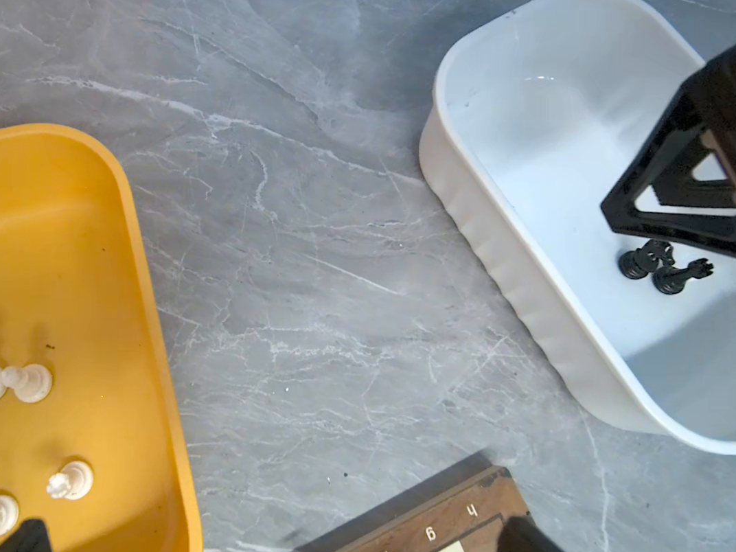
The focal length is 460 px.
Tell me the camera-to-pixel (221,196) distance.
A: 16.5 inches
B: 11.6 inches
B
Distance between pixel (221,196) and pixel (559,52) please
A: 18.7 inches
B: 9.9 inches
B
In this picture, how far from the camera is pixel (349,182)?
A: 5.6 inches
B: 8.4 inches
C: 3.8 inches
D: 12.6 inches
D
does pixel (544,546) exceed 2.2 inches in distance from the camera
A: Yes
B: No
A
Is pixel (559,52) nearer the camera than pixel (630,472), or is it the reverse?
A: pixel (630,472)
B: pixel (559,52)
A
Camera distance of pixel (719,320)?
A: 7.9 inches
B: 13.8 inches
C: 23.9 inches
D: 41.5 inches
B
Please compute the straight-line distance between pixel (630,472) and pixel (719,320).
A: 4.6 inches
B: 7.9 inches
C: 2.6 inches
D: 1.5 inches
A
